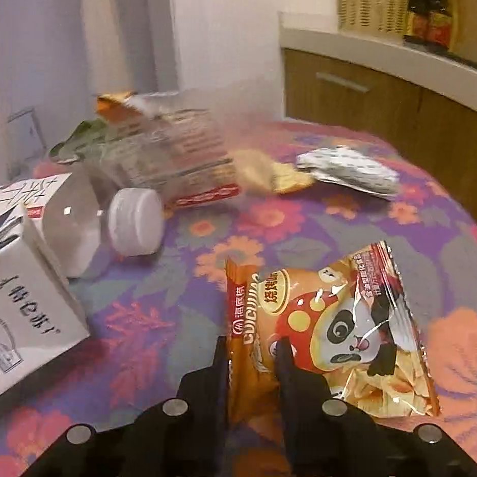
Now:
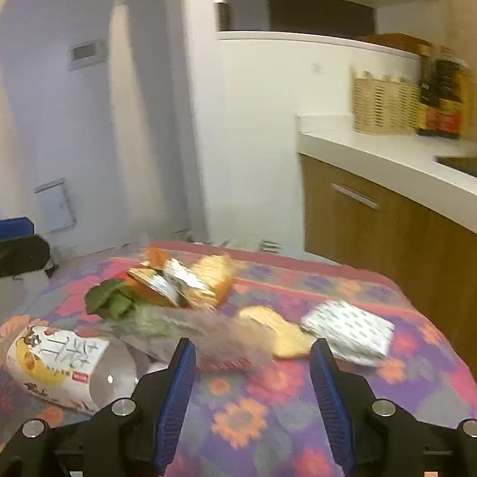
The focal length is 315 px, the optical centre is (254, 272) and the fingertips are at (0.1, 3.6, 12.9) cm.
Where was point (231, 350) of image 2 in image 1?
[216, 181]
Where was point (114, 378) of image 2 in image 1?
[73, 210]
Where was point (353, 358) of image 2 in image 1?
[360, 190]
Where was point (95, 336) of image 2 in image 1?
[56, 173]
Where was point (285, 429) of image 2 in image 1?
[285, 266]
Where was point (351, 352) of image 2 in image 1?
[356, 184]
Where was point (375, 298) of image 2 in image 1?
[374, 154]
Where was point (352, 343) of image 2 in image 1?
[357, 178]
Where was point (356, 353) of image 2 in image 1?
[363, 187]
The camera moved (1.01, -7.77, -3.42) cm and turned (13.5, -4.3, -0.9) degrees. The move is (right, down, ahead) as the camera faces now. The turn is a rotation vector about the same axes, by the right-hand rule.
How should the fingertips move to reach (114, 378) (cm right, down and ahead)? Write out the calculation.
Same point in image 1: (73, 210)
Lens distortion: too large to triangulate
Depth ≈ 21.7 cm
Right of the camera ≈ -10.9 cm
Down from the camera ≈ 8.3 cm
From the fingertips = (right, down, depth) - fingertips = (-10.9, 8.3, 21.7) - (0.1, 3.6, 12.9) = (-11.0, 4.7, 8.8) cm
Between the fingers? no
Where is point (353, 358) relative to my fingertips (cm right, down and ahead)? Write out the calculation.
Same point in image 1: (360, 190)
Lens distortion: too large to triangulate
Depth ≈ 24.3 cm
Right of the camera ≈ 8.1 cm
Down from the camera ≈ 7.0 cm
From the fingertips = (right, down, depth) - fingertips = (8.1, 7.0, 24.3) - (0.1, 3.6, 12.9) = (8.0, 3.4, 11.4) cm
Between the fingers? no
